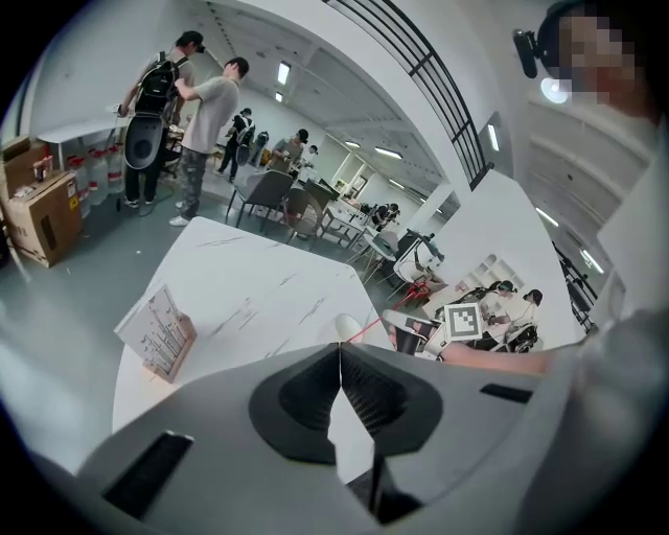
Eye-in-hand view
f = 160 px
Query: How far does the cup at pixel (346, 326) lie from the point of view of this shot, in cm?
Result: Estimated at 37.1 cm.
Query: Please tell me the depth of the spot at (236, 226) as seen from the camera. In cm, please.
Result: Its depth is about 155.1 cm.
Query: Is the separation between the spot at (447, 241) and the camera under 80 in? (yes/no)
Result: No.
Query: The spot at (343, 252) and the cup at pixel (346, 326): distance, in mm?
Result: About 2720 mm.
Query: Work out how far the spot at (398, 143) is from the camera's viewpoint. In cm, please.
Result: It's roughly 319.7 cm from the lens.
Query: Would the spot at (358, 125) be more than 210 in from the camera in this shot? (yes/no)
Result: No.
